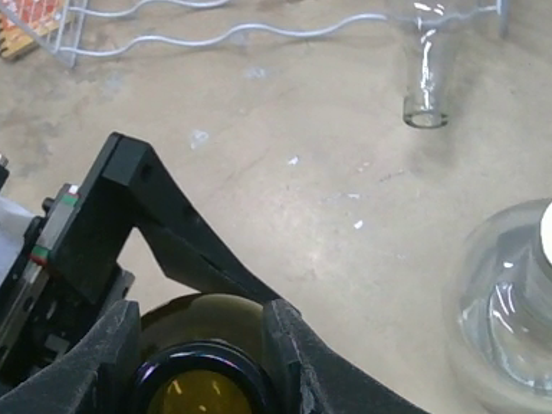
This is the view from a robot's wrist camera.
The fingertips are two hundred eighty-six millimetres off the table.
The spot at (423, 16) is zero millimetres above the table.
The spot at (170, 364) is three hundred twenty-three millimetres above the table.
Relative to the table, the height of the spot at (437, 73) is thirty millimetres.
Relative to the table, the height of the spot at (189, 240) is one hundred eighty-seven millimetres.
